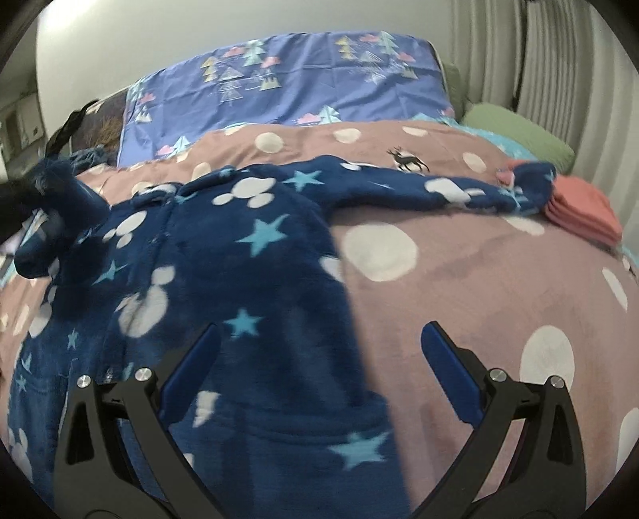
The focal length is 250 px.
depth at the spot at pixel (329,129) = 59 cm
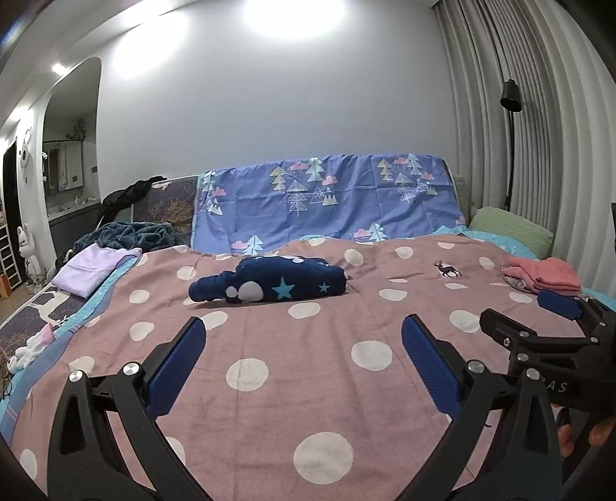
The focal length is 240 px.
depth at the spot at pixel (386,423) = 22 cm
